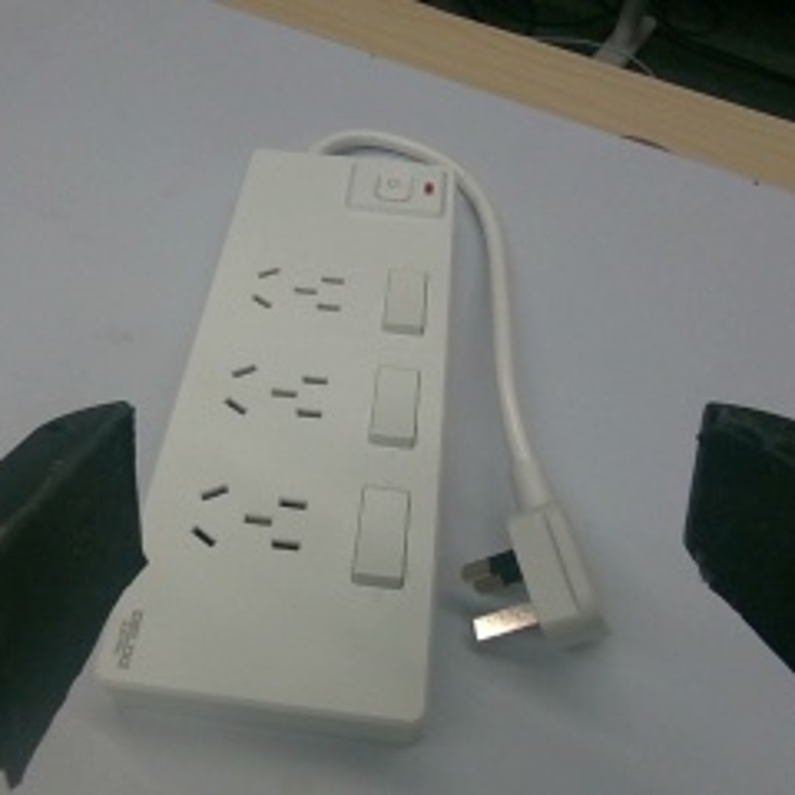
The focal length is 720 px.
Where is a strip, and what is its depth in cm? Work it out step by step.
Position in the image: (309, 435)
Edge pixels: (175, 412), (441, 449)
Size in the image = √((441 − 175)² + (449 − 412)²) = 269 px
True size ≈ 8.4 cm
Distance = focal length × true size ÷ size in the image = 720 × 8.4 ÷ 269 = 22.5 cm
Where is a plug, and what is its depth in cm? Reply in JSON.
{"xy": [538, 587], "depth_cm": 19.1}
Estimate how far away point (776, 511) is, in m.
0.082
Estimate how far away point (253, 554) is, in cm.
20.2
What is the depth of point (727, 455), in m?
0.089
